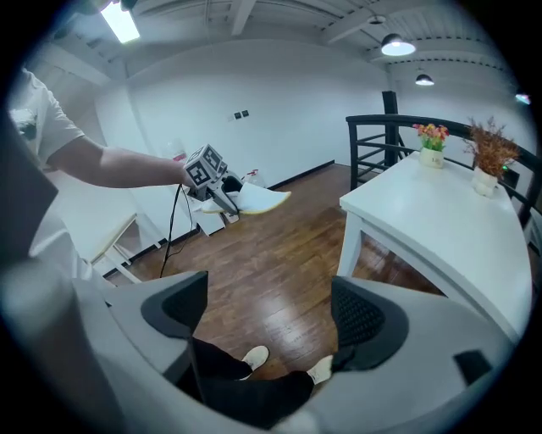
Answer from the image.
Of the surface at (344, 132) and the surface at (276, 236), the camera is farther from the surface at (344, 132).
The distance between the lens and the surface at (189, 269) is 4.4 feet.
The distance from the camera to the surface at (187, 208) comes out to 5.7 feet.
